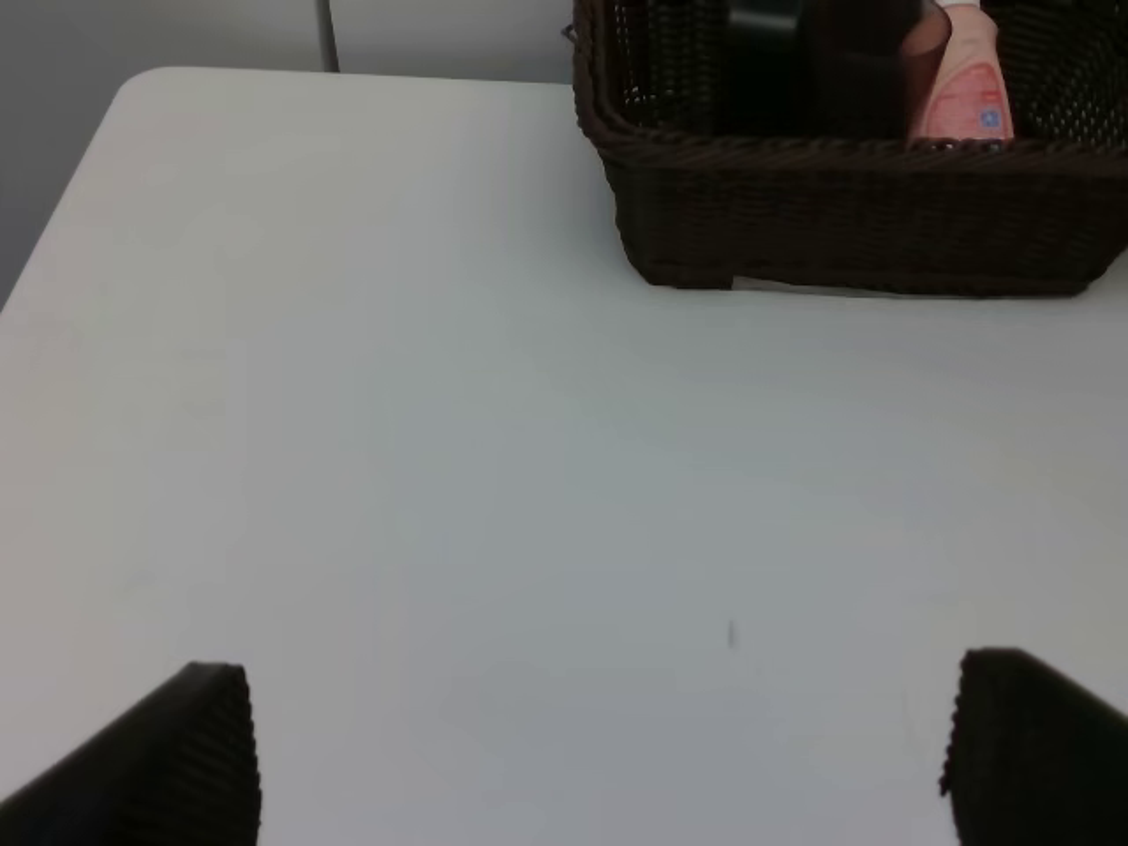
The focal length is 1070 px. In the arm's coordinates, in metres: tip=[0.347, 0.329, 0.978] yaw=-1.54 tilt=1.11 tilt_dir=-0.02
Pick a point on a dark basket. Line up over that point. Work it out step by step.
Dark basket: pixel (964, 219)
Where the gripper would land: below the image
Offset right in the image ≈ 0.196 m
Offset up in the image ≈ 0.328 m
Image right, in the arm's axes = (cos(yaw), sin(yaw)) = (cos(-1.54), sin(-1.54)) = (0.031, -1.000)
Image up, in the arm's axes = (-sin(yaw), cos(yaw)) = (1.000, 0.031)
Move = offset right × image right + offset up × image up = 0.196 × (0.031, -1.000) + 0.328 × (1.000, 0.031) = (0.334, -0.186) m
Target = tip + move = (0.347, 0.329) + (0.334, -0.186) = (0.681, 0.143) m
Distance to move = √(0.334² + (-0.186)²) = 0.382 m
Lined up to begin with (within 0.02 m)? 0.382 ≥ 0.02, so no
